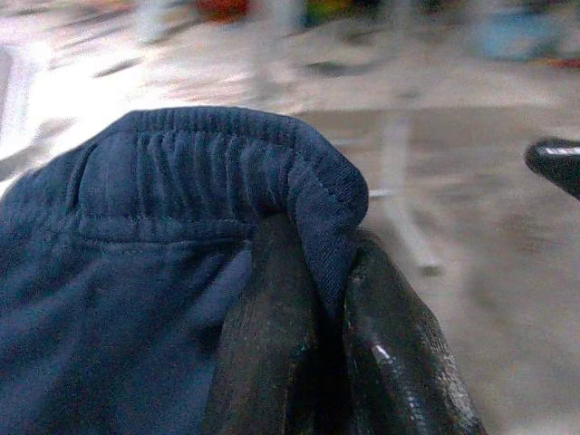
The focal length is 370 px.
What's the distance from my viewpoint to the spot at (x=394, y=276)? 6.5 cm.
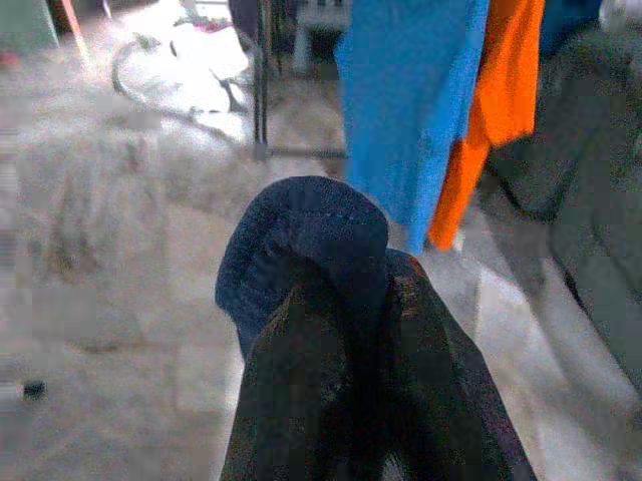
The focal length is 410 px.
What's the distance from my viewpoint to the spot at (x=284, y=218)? 8.2 cm.
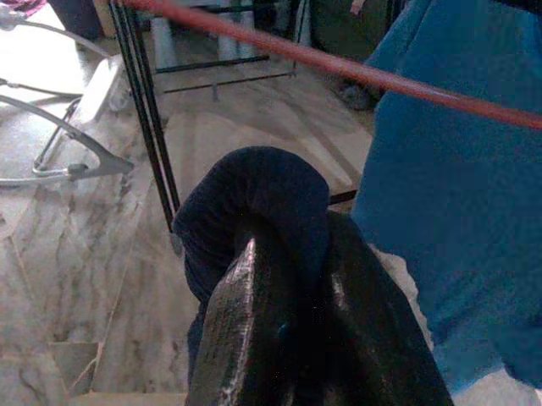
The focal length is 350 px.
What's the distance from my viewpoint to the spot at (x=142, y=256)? 83.3 cm.
